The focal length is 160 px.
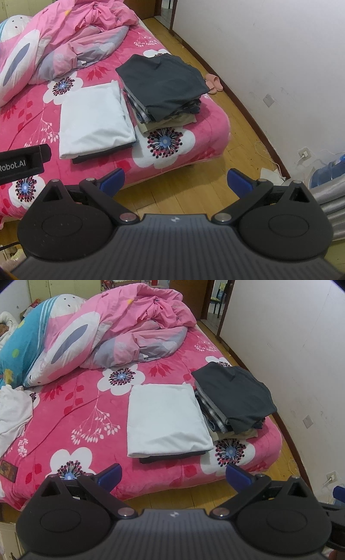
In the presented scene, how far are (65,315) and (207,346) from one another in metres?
0.90

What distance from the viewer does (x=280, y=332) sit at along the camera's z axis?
946mm

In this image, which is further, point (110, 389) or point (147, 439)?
point (110, 389)

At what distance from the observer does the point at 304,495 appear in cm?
6.7

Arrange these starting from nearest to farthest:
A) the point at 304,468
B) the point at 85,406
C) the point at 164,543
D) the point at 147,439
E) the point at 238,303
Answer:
the point at 164,543
the point at 147,439
the point at 85,406
the point at 304,468
the point at 238,303

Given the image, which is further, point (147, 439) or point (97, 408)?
point (97, 408)

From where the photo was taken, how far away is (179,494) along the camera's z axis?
3.032 ft

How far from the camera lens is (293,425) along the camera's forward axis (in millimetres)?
1115

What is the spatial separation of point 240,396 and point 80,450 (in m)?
0.59

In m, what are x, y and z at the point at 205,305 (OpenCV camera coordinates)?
(0.513, -1.992, 2.005)

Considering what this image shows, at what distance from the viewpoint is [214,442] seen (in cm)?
57.4

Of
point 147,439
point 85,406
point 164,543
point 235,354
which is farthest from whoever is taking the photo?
point 235,354

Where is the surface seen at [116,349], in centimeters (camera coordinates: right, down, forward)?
(-27.3, -38.2, 66.5)

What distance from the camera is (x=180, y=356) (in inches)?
32.78

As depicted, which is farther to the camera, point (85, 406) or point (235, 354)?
point (235, 354)

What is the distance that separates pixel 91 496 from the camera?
0.235 feet

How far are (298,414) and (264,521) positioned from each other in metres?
1.40

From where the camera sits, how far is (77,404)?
0.62 metres

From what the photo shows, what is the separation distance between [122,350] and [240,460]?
2.330 ft

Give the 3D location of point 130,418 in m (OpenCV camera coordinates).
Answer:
(-0.136, -0.035, 0.495)

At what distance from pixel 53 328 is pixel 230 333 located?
1827 mm

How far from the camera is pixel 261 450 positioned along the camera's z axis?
589 mm

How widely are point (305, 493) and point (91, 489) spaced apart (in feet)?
0.41
